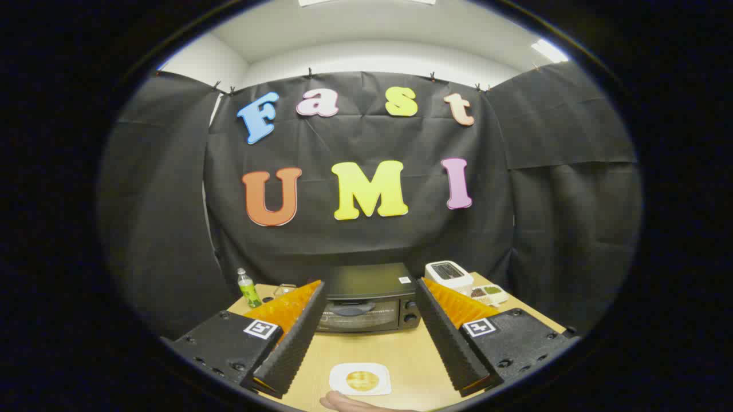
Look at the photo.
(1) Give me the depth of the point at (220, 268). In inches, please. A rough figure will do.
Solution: 30 inches
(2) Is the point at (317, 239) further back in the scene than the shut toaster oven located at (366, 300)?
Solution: yep
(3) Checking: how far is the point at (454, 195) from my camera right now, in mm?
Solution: 882 millimeters
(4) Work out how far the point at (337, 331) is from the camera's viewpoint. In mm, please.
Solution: 449 millimeters
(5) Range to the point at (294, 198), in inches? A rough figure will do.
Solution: 32 inches
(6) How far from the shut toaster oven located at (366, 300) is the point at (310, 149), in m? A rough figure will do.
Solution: 0.81 meters
